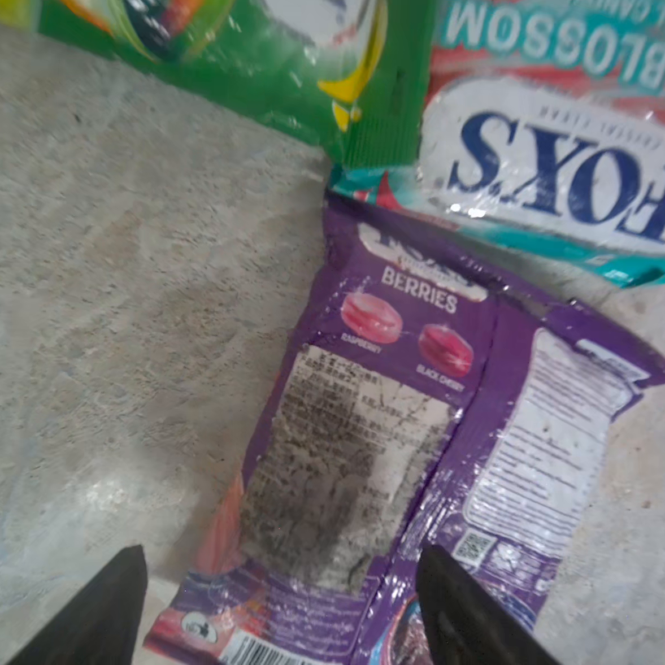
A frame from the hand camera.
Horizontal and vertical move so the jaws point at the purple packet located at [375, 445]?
Adjust 25 millimeters to the right and 17 millimeters up.

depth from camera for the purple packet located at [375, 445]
I'd estimate 105 millimeters.

